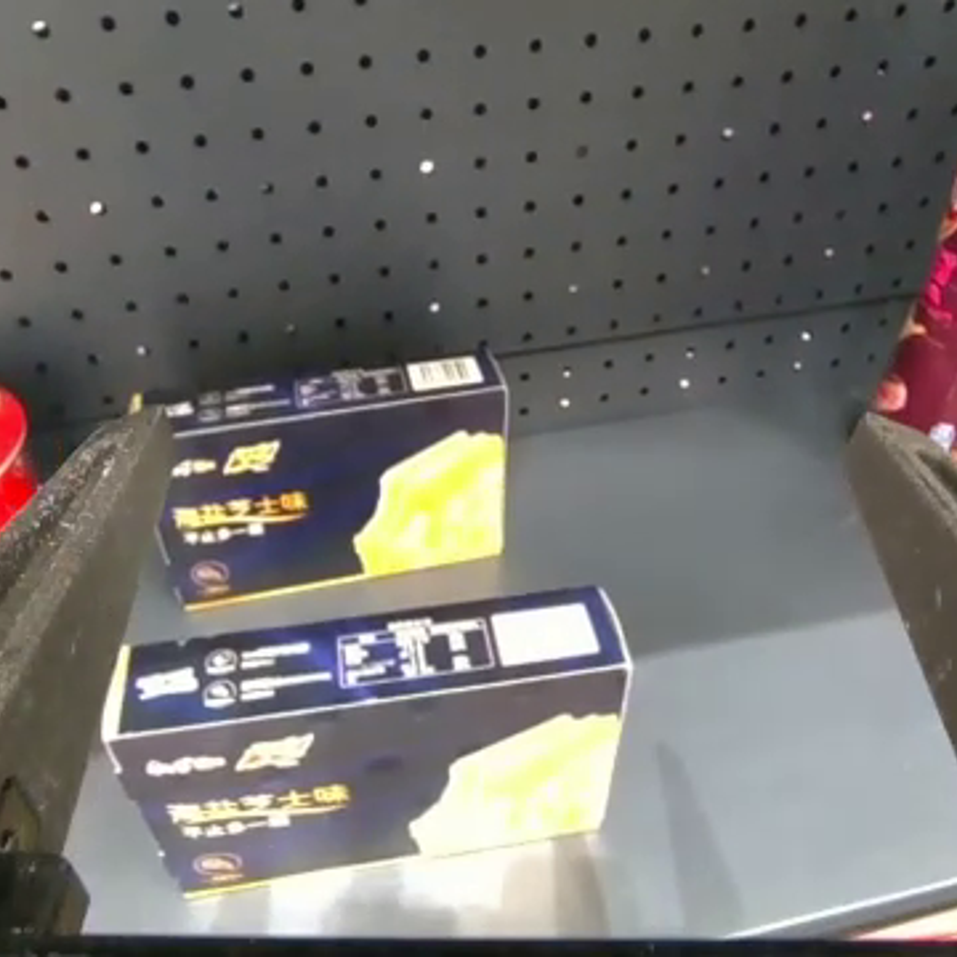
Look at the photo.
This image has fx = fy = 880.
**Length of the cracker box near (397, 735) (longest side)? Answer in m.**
Somewhere around 0.155m.

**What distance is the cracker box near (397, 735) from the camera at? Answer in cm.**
Estimated at 26.9cm.

